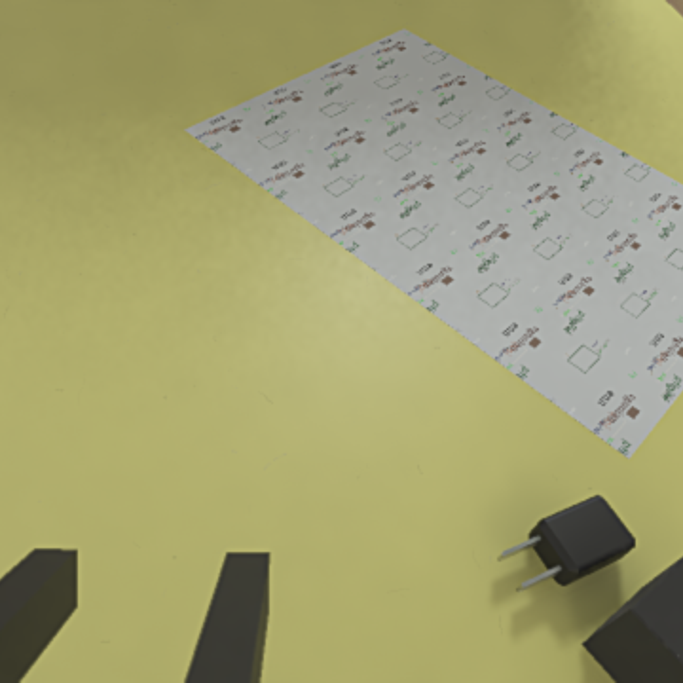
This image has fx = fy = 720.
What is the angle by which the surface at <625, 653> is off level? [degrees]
90°
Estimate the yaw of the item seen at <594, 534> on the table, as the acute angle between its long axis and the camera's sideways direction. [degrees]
27°
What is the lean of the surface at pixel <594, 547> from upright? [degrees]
88°
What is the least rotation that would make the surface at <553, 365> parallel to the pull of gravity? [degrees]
90°
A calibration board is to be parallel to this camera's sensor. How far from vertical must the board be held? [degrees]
50°
